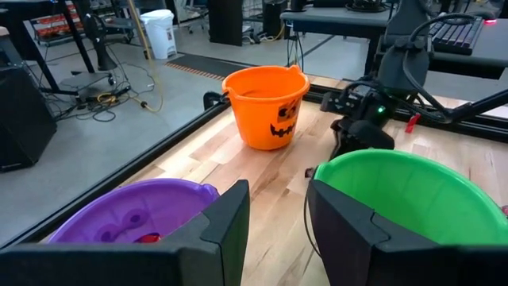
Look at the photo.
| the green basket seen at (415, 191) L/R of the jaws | Right. |
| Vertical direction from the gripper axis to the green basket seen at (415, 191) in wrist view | Down. |
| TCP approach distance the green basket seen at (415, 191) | 18.0 centimetres. |
